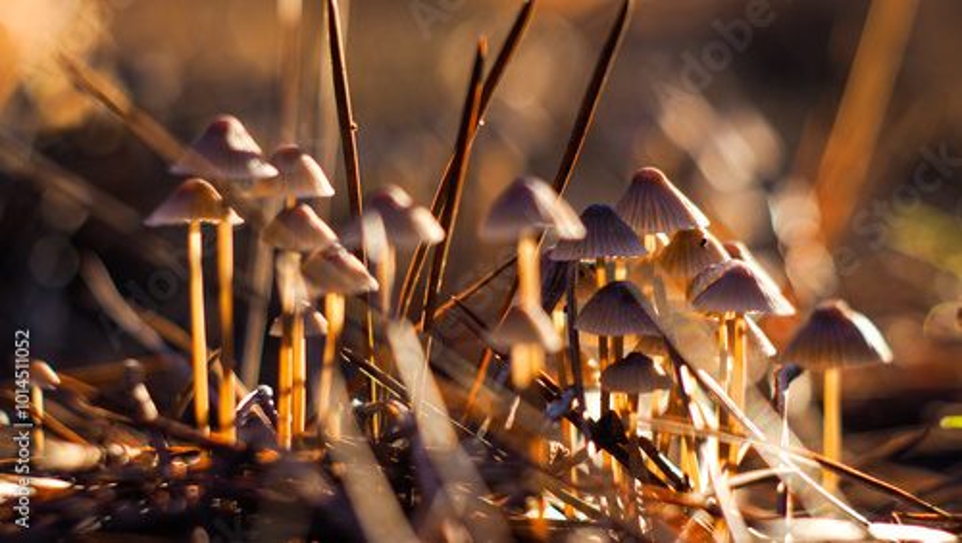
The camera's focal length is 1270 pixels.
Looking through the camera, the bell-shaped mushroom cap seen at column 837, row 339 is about 199 mm away.
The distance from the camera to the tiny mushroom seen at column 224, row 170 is 189 mm.
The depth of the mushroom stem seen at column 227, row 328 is 193 mm.
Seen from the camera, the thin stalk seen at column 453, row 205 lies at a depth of 191 mm.
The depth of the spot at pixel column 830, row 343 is 199 mm.
